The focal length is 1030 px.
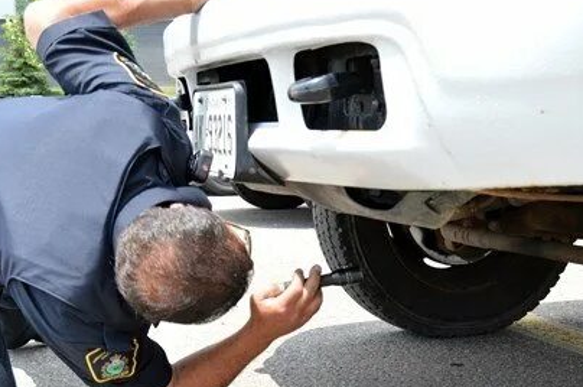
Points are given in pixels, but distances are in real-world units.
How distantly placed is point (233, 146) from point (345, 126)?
33cm

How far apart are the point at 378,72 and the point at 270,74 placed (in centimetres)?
33

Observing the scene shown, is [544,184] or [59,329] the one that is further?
[59,329]

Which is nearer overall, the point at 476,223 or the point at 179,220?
the point at 179,220

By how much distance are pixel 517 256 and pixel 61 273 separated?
1.60 meters

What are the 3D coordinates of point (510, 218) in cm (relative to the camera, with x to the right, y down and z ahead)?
(57, 7, 264)

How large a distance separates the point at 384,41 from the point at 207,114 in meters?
0.76

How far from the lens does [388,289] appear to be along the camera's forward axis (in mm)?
2991

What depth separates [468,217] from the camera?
8.44ft

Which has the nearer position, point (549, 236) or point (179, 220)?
point (179, 220)

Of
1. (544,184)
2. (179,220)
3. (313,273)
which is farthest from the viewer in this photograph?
(313,273)

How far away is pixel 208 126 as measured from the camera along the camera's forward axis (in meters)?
2.30

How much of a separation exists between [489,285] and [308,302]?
3.61ft

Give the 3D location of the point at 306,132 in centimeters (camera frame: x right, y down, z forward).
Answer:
(3, -11, 190)

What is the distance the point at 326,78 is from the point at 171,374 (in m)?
0.78

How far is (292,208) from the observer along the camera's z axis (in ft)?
22.9

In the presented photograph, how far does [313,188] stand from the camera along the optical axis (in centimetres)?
225

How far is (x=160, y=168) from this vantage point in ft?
6.96

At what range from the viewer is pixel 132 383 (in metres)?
2.10

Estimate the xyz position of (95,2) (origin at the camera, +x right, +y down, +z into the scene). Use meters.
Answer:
(-0.43, -0.42, 2.31)

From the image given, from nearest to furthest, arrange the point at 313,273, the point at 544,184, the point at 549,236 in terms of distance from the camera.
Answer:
the point at 544,184
the point at 313,273
the point at 549,236

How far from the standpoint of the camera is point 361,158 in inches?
68.4

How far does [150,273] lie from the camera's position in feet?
6.01
